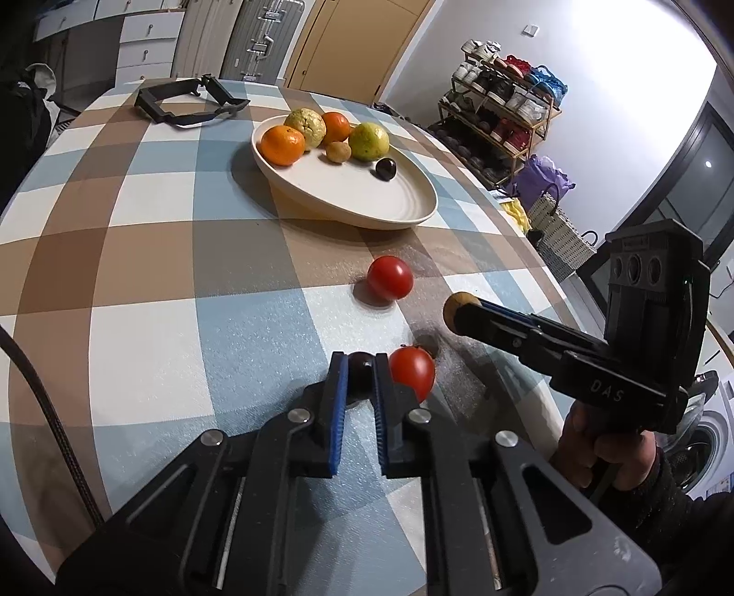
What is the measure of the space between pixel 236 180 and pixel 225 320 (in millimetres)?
134

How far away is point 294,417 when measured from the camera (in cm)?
7.6

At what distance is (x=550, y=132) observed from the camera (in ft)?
4.141

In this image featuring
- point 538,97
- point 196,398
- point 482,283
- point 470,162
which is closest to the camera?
point 196,398

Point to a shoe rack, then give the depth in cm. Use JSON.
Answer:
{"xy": [500, 106], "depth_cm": 123.5}

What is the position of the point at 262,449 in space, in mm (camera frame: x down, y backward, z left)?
(43, -63, 26)

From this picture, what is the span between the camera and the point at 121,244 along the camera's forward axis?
133mm

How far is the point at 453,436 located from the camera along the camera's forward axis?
0.068 metres

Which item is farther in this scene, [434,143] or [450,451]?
[434,143]

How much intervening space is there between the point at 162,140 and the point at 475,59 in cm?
193.5

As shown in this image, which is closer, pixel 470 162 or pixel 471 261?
pixel 471 261

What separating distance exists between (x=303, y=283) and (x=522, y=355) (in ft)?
0.463

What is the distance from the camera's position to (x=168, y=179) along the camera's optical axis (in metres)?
0.181

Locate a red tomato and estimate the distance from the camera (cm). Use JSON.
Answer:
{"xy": [413, 372], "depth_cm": 13.9}

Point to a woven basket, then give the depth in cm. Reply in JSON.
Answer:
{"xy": [562, 239], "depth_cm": 92.6}

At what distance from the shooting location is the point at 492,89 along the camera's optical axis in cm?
120.2

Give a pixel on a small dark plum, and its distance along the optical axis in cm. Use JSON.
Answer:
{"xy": [361, 378], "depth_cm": 12.6}

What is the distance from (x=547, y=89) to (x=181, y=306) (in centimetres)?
175.5

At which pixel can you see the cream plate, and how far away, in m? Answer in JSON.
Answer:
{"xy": [413, 202], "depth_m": 0.299}

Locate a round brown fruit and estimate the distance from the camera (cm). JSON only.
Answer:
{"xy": [453, 307], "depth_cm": 17.0}

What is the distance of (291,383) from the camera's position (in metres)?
0.136

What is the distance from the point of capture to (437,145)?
0.554 meters

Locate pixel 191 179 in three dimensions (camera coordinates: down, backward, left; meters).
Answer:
(-0.091, -0.192, 0.140)
